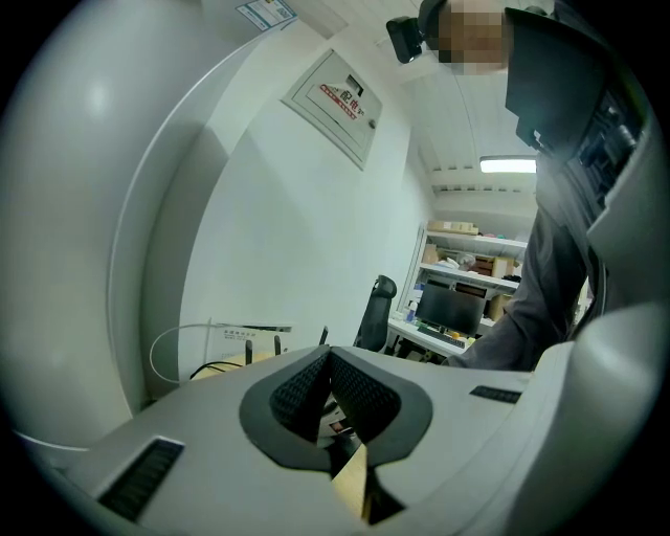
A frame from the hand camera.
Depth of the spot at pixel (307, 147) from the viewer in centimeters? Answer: 51.0
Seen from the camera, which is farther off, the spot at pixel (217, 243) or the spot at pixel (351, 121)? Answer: spot at pixel (351, 121)
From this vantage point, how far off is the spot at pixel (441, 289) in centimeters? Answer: 143.0
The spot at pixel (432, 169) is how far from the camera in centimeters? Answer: 202.1
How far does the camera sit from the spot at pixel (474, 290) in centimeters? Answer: 189.7
